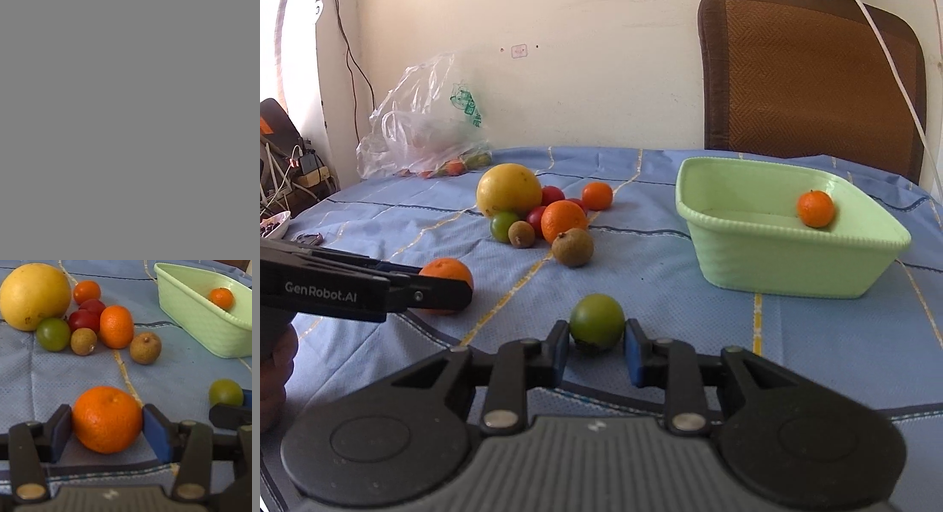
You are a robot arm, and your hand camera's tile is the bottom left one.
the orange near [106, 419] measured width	3.7 cm
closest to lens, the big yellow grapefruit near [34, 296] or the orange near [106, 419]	The orange
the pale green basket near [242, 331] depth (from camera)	24.8 cm
